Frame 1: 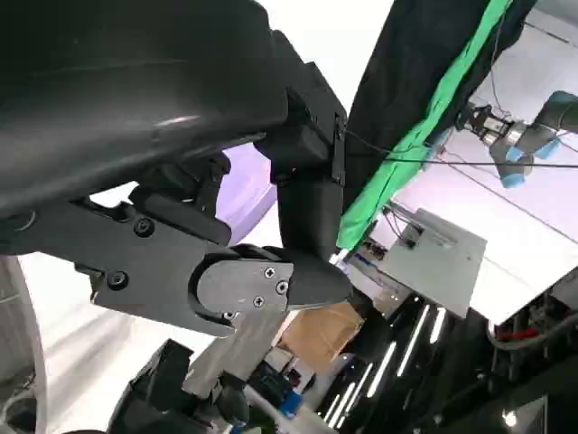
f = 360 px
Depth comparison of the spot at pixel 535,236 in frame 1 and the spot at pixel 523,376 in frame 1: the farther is the spot at pixel 523,376 in frame 1.
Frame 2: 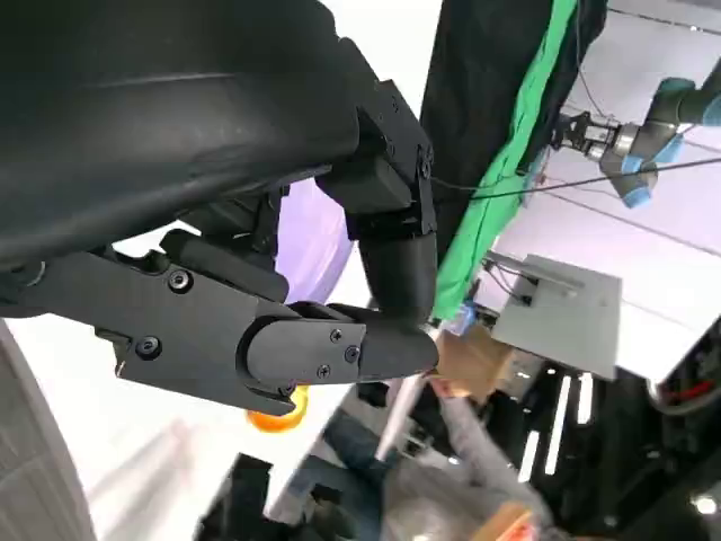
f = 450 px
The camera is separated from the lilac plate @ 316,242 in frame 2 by 0.44 m.
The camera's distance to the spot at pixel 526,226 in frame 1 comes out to 1.96 m.
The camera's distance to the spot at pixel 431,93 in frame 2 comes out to 0.77 m.
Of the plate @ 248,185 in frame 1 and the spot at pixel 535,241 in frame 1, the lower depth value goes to the plate @ 248,185 in frame 1.
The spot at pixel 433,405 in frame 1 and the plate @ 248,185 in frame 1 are 5.16 m apart.
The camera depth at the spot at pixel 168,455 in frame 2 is 0.35 m.
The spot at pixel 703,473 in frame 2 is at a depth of 3.46 m.
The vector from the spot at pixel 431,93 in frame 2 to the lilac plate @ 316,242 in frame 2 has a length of 0.47 m.
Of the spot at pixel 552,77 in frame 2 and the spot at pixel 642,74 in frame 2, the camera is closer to the spot at pixel 552,77 in frame 2.
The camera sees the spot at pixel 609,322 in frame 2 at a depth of 1.38 m.
